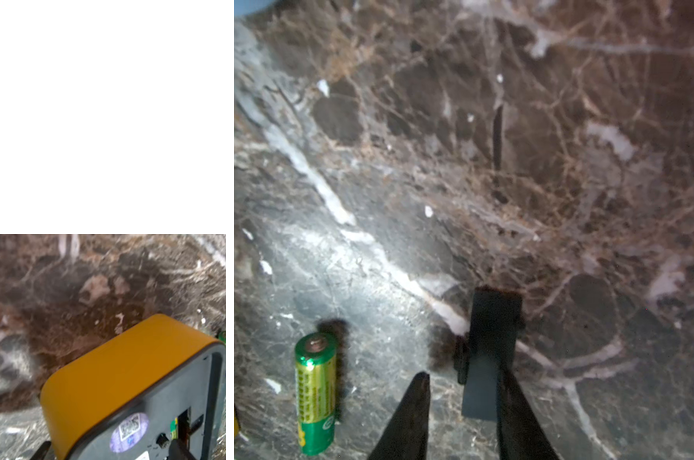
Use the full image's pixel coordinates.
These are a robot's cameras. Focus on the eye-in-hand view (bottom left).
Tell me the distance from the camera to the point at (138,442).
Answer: About 4 in
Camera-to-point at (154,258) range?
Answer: About 4 in
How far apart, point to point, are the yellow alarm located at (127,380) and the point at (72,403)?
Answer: About 1 in
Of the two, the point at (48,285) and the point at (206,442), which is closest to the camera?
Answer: The point at (48,285)
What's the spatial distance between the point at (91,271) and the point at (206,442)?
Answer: About 6 in
